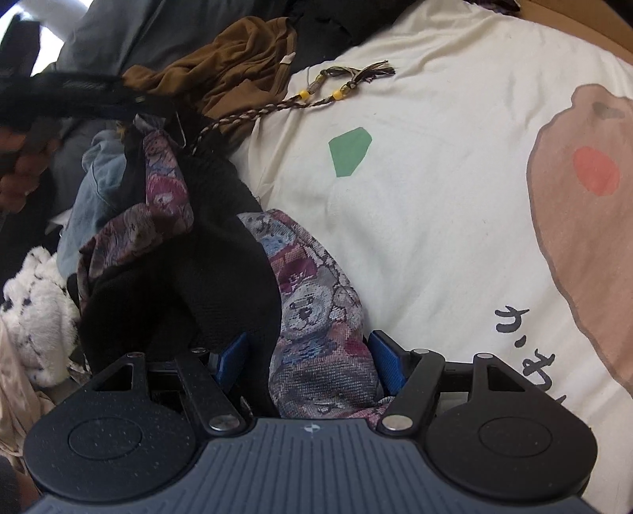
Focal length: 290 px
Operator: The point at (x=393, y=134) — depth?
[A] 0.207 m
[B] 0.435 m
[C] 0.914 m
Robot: [A] 0.207 m
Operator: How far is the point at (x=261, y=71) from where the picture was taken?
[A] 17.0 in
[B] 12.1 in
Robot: [B] 12.1 in
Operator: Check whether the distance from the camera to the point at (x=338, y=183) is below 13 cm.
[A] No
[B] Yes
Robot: [A] No
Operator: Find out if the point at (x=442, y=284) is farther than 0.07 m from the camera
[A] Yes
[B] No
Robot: [A] Yes
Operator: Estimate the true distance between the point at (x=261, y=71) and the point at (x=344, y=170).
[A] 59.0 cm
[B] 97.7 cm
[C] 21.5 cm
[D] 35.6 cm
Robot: [C] 21.5 cm
